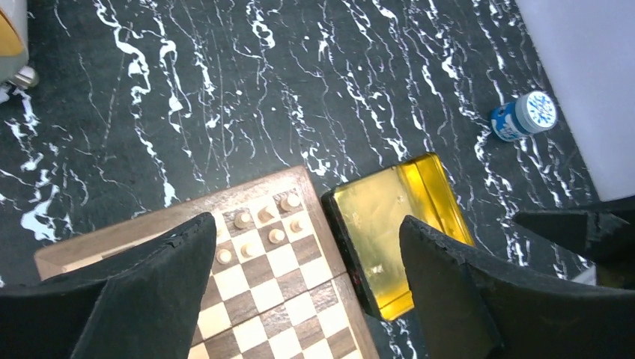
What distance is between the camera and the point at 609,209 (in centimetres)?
26.1

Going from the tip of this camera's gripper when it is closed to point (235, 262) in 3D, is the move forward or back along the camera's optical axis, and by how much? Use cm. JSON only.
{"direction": "forward", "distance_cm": 20.6}

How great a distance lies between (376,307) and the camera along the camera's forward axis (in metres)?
0.372

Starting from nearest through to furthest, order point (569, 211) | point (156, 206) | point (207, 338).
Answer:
point (569, 211) < point (207, 338) < point (156, 206)

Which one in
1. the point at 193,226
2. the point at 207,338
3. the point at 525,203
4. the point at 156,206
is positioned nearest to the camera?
the point at 193,226

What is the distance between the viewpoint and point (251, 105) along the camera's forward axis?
16.60 inches

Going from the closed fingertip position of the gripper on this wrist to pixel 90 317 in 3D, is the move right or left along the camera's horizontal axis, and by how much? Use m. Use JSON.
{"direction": "left", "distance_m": 0.042}

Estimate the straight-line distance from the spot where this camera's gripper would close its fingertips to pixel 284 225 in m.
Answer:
0.236

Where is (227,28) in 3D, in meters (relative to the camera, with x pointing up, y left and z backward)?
(0.206, 0.113, -0.431)

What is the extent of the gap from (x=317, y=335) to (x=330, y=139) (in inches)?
9.81

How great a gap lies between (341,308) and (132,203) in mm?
267

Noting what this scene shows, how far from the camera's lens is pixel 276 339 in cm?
35.5

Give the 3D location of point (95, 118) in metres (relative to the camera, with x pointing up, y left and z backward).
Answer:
(0.072, 0.243, -0.360)

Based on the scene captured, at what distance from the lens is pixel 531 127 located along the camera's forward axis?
499 mm

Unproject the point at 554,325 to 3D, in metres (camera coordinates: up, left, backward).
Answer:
(-0.024, -0.041, -0.055)

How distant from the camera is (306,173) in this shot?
0.403 m

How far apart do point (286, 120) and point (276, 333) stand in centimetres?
26.2

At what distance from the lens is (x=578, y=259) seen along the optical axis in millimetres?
566

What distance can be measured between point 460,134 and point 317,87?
253mm

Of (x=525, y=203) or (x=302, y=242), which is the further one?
(x=525, y=203)

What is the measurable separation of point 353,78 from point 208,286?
0.345 metres

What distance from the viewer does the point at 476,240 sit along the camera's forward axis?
500 mm

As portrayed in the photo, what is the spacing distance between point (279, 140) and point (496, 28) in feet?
1.618

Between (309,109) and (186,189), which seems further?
(309,109)

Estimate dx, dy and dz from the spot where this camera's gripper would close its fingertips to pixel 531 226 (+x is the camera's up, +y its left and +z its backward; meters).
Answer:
(-0.023, -0.207, -0.149)

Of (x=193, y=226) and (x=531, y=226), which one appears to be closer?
(x=193, y=226)

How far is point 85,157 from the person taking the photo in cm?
34.9
